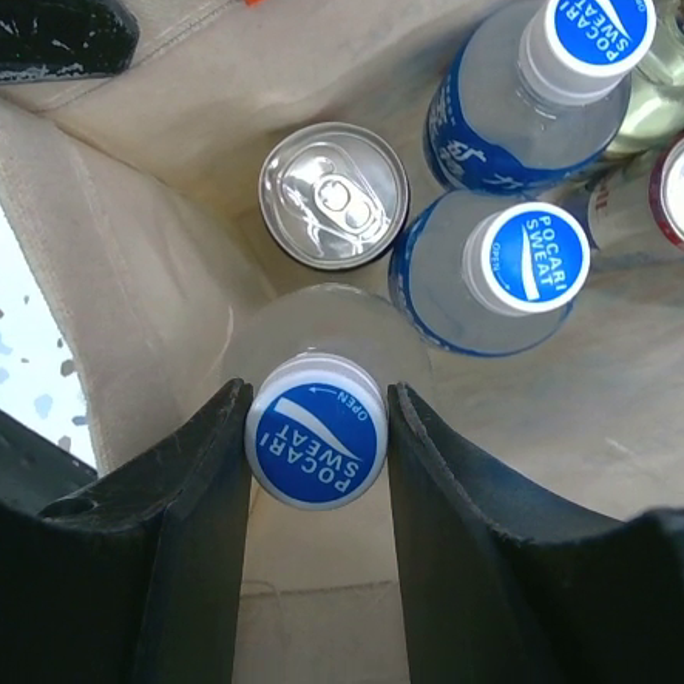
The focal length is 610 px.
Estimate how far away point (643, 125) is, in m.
0.248
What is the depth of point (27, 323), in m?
0.379
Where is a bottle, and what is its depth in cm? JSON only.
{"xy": [314, 443], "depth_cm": 12.0}
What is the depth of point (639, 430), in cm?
19.7
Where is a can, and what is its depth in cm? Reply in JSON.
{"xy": [332, 195], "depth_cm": 22.1}
